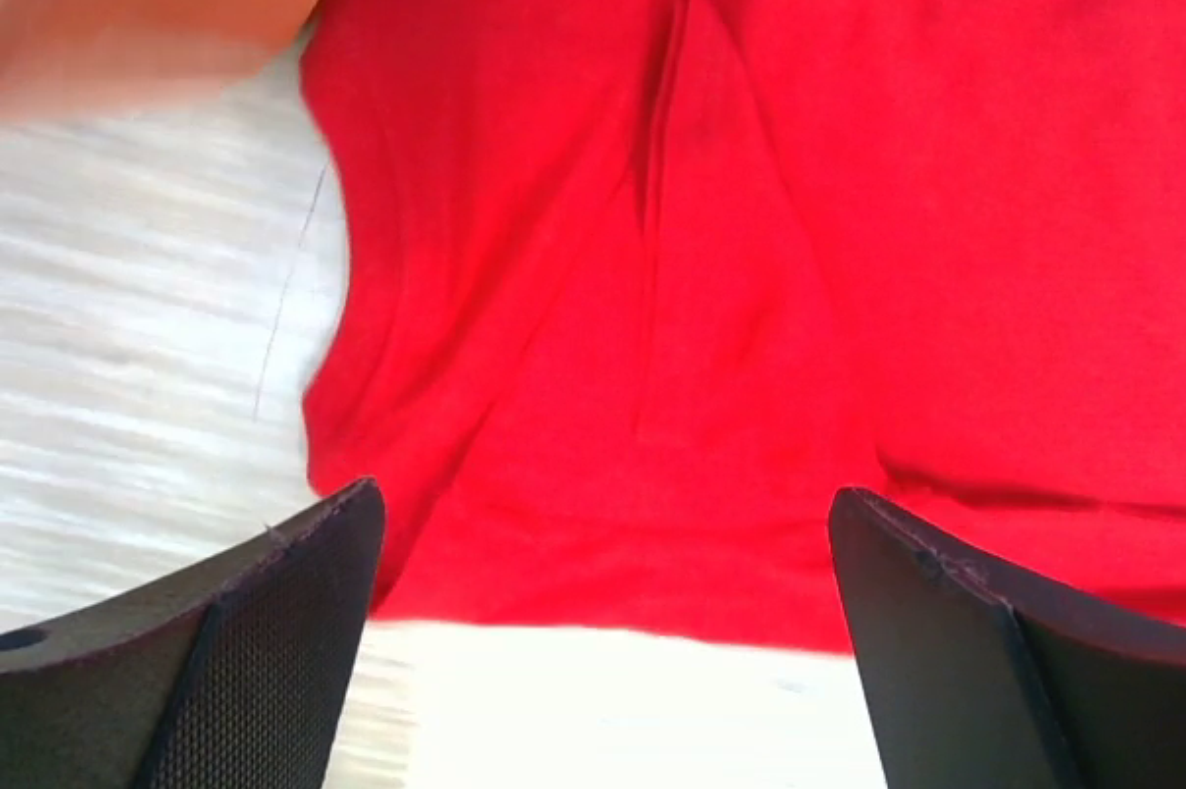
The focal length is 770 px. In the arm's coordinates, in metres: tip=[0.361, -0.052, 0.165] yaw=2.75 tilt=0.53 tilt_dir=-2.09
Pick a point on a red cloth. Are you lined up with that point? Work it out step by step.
Red cloth: pixel (743, 222)
Where the gripper would land: (586, 317)
Offset right in the image ≈ 0.057 m
Offset up in the image ≈ 0.034 m
Image right, in the arm's axes = (cos(yaw), sin(yaw)) = (cos(2.75), sin(2.75)) = (-0.924, 0.382)
Image up, in the arm's axes = (-sin(yaw), cos(yaw)) = (-0.382, -0.924)
Move = offset right · image right + offset up · image up = 0.057 · (-0.924, 0.382) + 0.034 · (-0.382, -0.924) = (-0.066, -0.010) m
Goal = tip + move = (0.361, -0.052) + (-0.066, -0.010) = (0.295, -0.062) m
Length of the move = √((-0.066)² + (-0.010)²) = 0.067 m
Lined up (within 0.02 m)? 0.067 ≥ 0.02, so no
